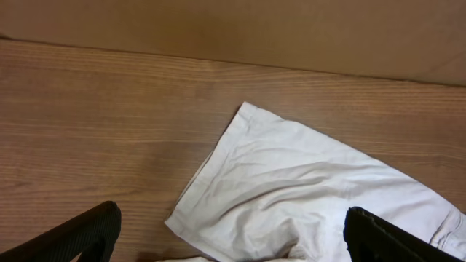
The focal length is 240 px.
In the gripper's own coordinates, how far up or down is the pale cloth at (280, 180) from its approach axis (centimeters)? down by 19.3 centimeters
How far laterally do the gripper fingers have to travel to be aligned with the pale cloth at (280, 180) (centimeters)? right by 8.3 centimeters
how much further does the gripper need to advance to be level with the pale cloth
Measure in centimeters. about 27.1 centimeters
